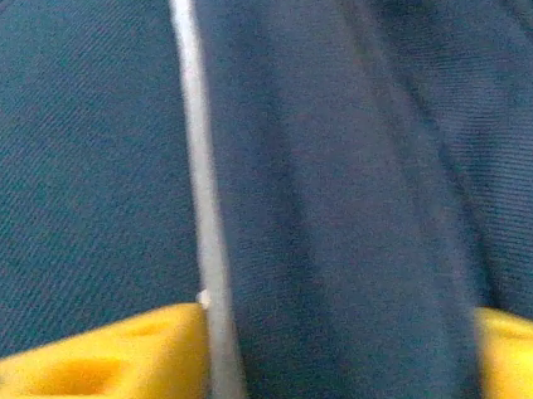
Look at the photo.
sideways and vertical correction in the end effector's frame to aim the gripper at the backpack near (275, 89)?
Left 1.1 centimetres / up 4.0 centimetres
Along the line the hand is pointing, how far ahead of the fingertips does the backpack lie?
2.5 centimetres
